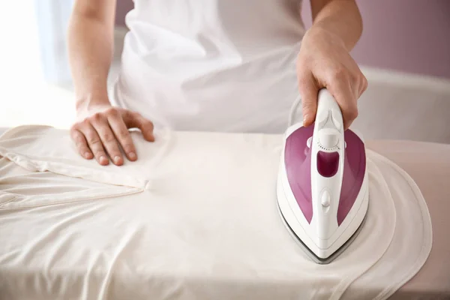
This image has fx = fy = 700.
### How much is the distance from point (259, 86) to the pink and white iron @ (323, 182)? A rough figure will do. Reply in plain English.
0.36 meters or so.

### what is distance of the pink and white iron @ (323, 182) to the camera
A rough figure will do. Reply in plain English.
Estimated at 0.91 meters.

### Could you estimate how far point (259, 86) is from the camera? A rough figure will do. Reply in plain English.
The camera is 1.22 meters from point (259, 86).

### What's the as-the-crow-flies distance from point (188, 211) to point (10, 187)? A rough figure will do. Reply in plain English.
0.26 meters

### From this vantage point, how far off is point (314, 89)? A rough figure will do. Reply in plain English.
I'd estimate 0.98 meters.

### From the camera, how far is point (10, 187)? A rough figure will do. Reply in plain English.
Approximately 1.00 meters.

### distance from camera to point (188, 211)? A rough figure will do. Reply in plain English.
It's 0.97 meters away.

